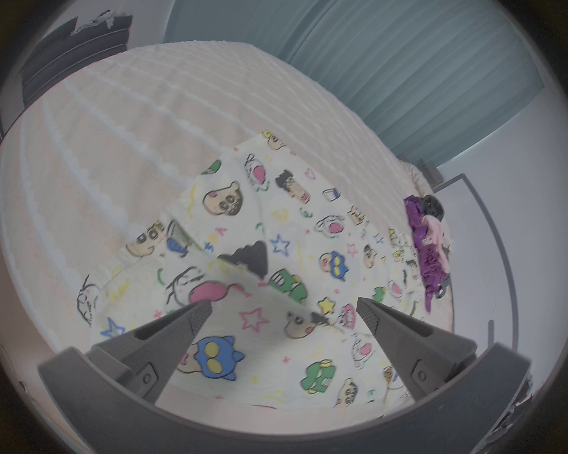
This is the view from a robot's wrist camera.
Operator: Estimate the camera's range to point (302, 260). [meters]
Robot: around 0.186 m
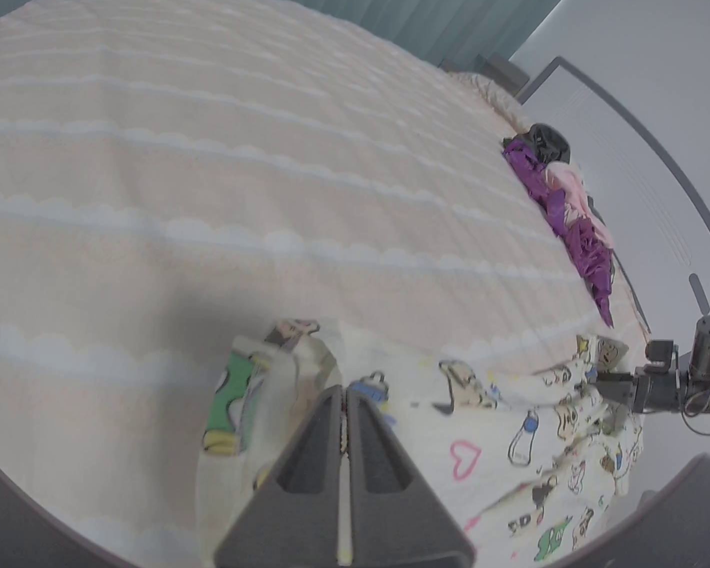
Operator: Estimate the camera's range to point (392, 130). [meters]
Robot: around 0.299 m
